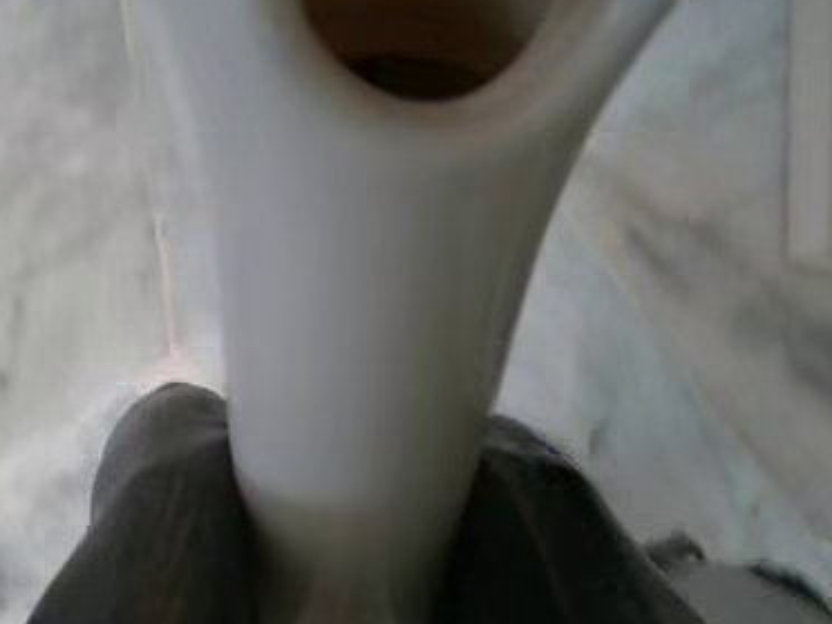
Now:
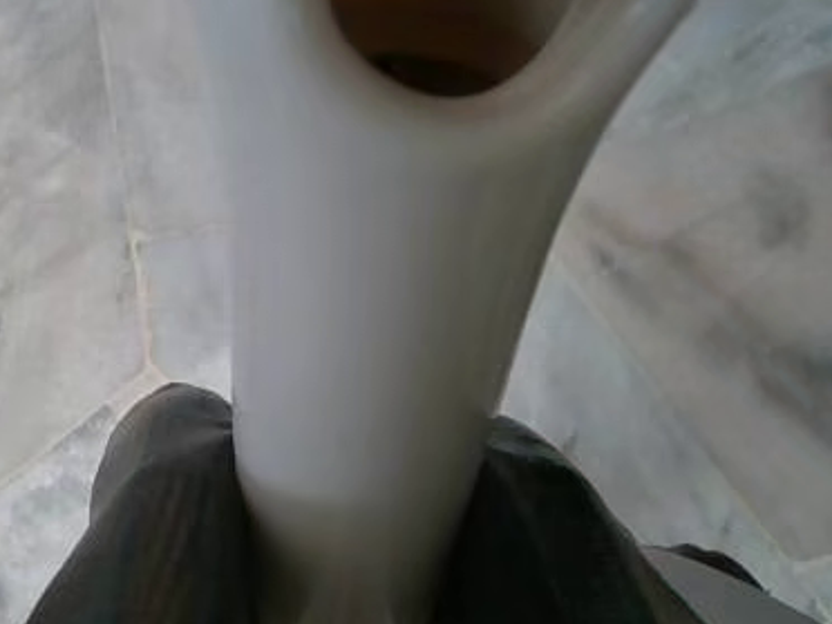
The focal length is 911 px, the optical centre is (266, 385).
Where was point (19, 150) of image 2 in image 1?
[39, 129]
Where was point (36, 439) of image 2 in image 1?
[60, 424]
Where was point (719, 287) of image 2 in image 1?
[752, 268]
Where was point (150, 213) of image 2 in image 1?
[176, 194]
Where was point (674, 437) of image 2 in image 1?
[706, 418]
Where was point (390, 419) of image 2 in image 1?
moved
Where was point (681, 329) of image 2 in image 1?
[713, 311]
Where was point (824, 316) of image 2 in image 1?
out of view
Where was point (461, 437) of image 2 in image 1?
on the gripper
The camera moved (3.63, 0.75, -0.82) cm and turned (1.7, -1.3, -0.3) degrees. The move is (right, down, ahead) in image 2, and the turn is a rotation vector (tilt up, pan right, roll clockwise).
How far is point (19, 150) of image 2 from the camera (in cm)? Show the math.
In image 1: (39, 129)
Lens distortion: small
Without the rotation = (39, 129) rotated by (-1.7, 1.3, 0.3) degrees = (64, 158)
Parallax in x = 64 − 19 = 45 px
Pixels from centre = 64 − 266 = -202 px
Depth = (focal length × move right − pixels from centre × move ahead) / parallax = (911 × 3.63 − (-202) × (-0.82)) / 45 = (3306.93 − 165.64) / 45 = 3141.29 / 45 = 69.8 cm
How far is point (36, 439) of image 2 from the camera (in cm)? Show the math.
In image 1: (60, 424)
Lens distortion: small
Without the rotation = (60, 424) rotated by (-1.7, 1.3, 0.3) degrees = (81, 450)
Parallax in x = 81 − 36 = 45 px
Pixels from centre = 81 − 266 = -185 px
Depth = (focal length × move right − pixels from centre × move ahead) / parallax = (911 × 3.63 − (-185) × (-0.82)) / 45 = (3306.93 − 151.7) / 45 = 3155.23 / 45 = 70.1 cm
